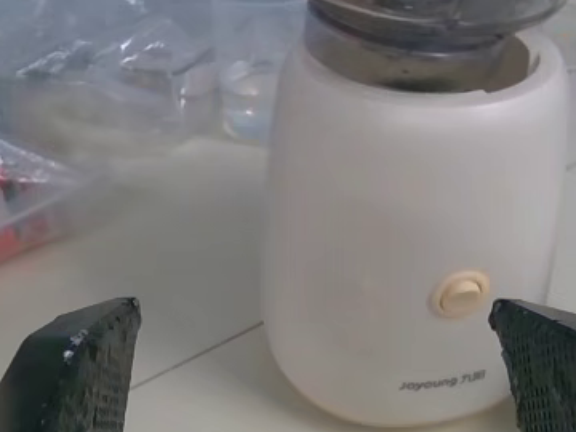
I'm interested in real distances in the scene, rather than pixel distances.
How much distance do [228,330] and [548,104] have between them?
0.190 m

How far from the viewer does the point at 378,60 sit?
226mm

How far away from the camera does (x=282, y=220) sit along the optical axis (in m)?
0.266

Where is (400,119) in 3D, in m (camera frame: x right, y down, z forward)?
(0.038, -0.033, 0.223)

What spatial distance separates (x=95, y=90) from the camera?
18.79 inches

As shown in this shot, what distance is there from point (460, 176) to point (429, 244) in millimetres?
27

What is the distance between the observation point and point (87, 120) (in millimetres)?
480

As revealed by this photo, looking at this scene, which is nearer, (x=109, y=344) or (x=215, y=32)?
(x=109, y=344)

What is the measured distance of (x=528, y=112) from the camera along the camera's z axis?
0.231 metres

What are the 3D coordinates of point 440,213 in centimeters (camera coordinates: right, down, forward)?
(5.4, -0.1, 23.2)

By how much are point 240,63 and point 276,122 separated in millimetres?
274

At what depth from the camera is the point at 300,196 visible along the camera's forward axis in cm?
25.1

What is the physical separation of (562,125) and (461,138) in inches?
1.88

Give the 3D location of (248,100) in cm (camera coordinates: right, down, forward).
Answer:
(-3.2, -9.2, 51.4)

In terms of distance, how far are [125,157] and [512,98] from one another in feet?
1.059

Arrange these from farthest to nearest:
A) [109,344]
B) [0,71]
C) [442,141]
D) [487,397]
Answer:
[0,71] → [487,397] → [442,141] → [109,344]

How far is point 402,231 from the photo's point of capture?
23.6 centimetres

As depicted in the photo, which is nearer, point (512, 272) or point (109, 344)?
point (109, 344)

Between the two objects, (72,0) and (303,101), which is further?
(72,0)

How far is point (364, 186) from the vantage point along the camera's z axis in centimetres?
23.3

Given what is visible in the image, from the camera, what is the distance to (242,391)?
303 mm

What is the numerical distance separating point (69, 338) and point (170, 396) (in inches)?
9.41

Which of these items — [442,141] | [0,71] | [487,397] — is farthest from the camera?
[0,71]
